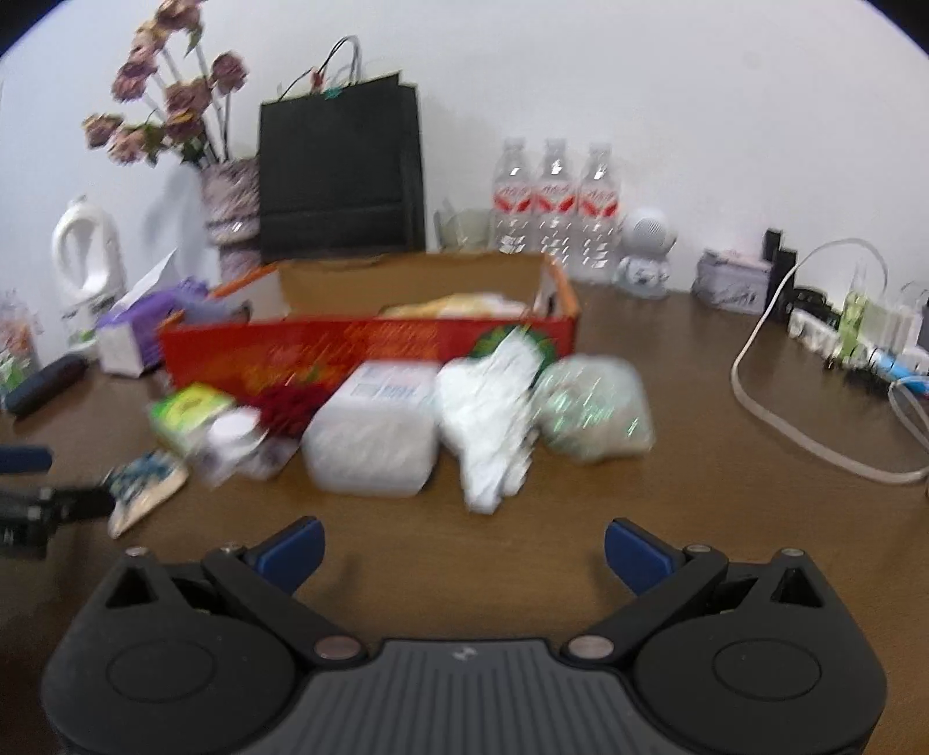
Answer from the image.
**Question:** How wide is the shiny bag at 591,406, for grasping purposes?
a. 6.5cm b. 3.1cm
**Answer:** a

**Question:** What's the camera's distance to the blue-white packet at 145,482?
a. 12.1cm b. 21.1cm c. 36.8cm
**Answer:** b

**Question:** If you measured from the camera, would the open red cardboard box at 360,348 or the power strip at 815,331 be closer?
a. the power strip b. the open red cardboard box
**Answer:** b

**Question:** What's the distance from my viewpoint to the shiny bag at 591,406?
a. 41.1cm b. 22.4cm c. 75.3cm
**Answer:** b

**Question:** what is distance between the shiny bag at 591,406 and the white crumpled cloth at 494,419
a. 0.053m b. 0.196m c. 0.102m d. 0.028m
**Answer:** a

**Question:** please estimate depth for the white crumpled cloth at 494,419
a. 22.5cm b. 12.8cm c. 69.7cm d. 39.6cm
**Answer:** a

